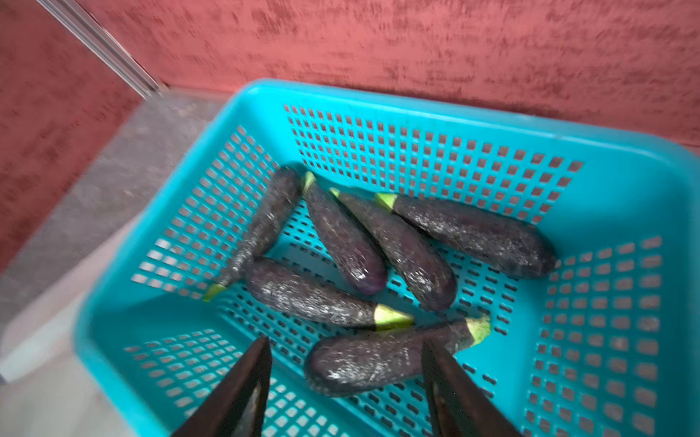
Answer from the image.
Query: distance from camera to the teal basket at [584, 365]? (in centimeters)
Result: Depth: 14.4 centimeters.
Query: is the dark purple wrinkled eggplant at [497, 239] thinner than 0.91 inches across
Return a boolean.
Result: false
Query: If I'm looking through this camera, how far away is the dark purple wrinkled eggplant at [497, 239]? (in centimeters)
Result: The camera is 19.3 centimeters from the dark purple wrinkled eggplant at [497, 239].
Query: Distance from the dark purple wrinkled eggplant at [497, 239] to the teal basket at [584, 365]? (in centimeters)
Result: 8.4 centimeters or so.
